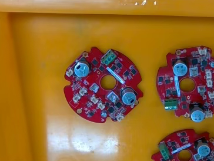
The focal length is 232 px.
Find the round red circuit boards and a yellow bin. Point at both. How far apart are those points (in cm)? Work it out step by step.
Round red circuit boards: pixel (103, 85), depth: about 28.1 cm
Yellow bin: pixel (70, 153), depth: about 32.0 cm
Difference across the image: about 10.9 cm
Depth difference = 32.0 - 28.1 = 3.9 cm
Straight-line distance = sqrt(difference across the image^2 + depth difference^2) = sqrt(10.9^2 + 3.9^2) = 11.6 cm
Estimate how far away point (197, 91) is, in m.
0.281
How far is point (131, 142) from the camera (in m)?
0.315
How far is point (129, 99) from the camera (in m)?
0.268
